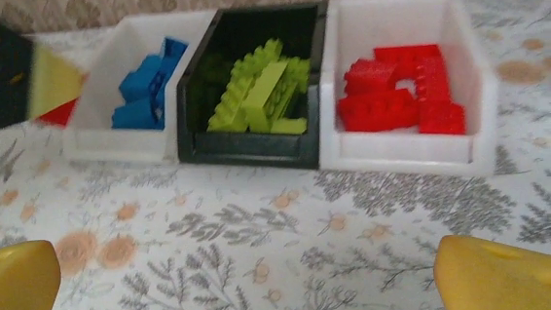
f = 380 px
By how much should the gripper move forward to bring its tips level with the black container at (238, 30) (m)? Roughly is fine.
0.36 m.
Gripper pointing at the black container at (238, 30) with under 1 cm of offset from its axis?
No.
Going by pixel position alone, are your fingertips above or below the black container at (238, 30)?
Below.
